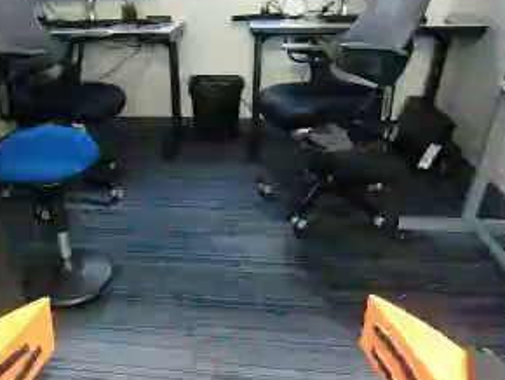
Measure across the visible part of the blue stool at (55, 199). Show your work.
Real span ≈ 58.3 cm
Opposite edges: (33, 128), (87, 299)
Span in the image = √((87 − 33)² + (299 − 128)²) = 179 px
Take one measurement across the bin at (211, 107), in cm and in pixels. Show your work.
Real span ≈ 31.7 cm
Opposite edges: (192, 107), (239, 107)
Span in the image = 239 − 192 = 47 px
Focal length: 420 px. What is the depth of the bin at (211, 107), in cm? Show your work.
Distance = focal length × real span ÷ span in the image = 420 × 31.7 ÷ 47 = 283.3 cm
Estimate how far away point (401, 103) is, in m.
2.800
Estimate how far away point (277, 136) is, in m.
2.898
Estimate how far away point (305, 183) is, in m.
2.240
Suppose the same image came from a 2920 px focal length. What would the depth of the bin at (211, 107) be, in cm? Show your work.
Distance = focal length × real span ÷ span in the image = 2920 × 31.7 ÷ 47 = 1969.4 cm
